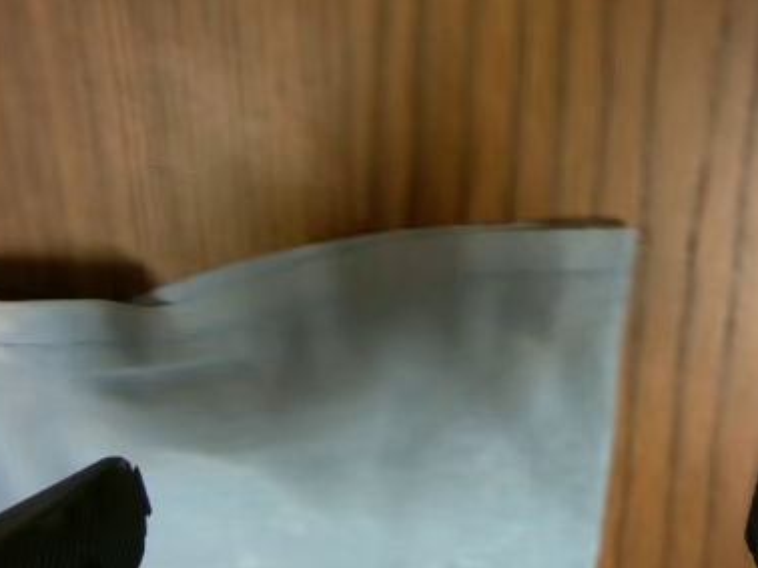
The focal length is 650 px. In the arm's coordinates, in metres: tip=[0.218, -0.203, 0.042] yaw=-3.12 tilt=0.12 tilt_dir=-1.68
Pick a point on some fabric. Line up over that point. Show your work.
Fabric: pixel (347, 392)
Spot straight below the gripper: (444, 346)
Offset right in the image ~ -0.021 m
Offset up in the image ~ -0.012 m
Image right, in the arm's axes = (cos(yaw), sin(yaw)) = (cos(-3.12), sin(-3.12)) = (-1.000, -0.022)
Image up, in the arm's axes = (-sin(yaw), cos(yaw)) = (0.022, -1.000)
Move = offset right * image right + offset up * image up = -0.021 * (-1.000, -0.022) + (-0.012) * (0.022, -1.000) = (0.021, 0.012) m
New position = tip + move = (0.218, -0.203) + (0.021, 0.012) = (0.239, -0.191) m
Length of the move = sqrt(0.021**2 + 0.012**2) = 0.024 m
Already lined up (within 0.02 m)? 0.024 >= 0.02, so no
